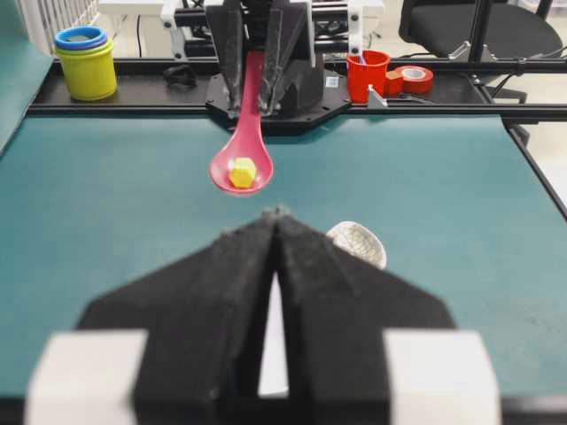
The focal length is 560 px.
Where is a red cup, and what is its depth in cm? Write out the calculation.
Position in the image: (370, 73)
Endpoints: (348, 77), (384, 77)
Span in the image = 384 - 348 = 36 px
True span: about 5.4 cm
Depth = focal length * true span / span in the image = 560 * 5.4 / 36 = 84.0 cm
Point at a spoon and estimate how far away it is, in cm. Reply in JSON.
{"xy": [246, 142], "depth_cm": 30.1}
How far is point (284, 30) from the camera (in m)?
0.330
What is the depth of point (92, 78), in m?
0.827
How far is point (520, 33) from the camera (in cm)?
181.4
